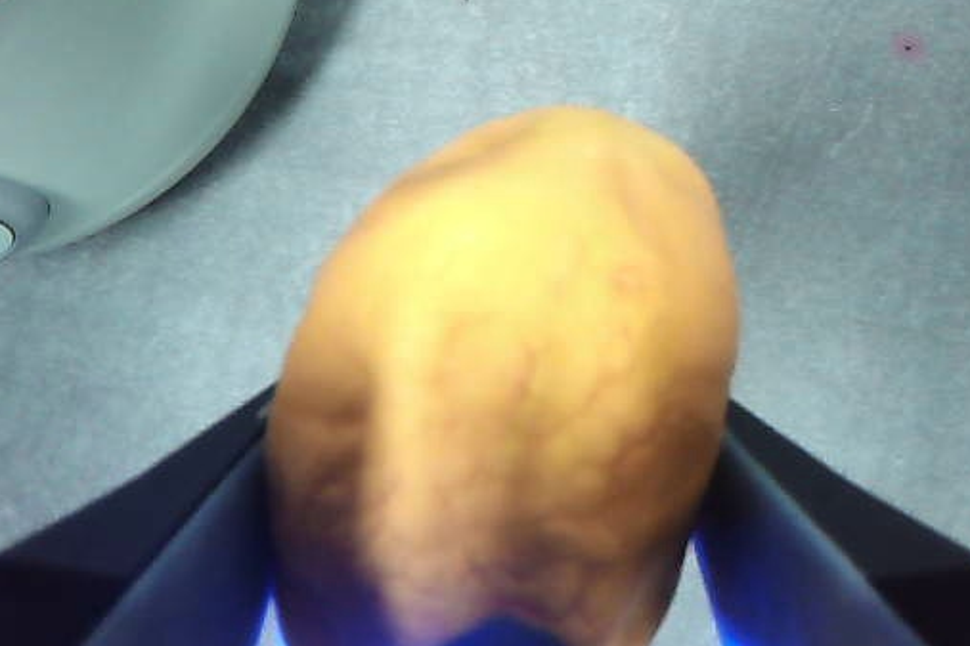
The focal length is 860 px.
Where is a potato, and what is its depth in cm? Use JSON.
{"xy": [506, 369], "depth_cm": 8.6}
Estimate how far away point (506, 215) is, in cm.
9.4
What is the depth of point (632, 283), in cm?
9.3
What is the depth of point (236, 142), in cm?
33.5
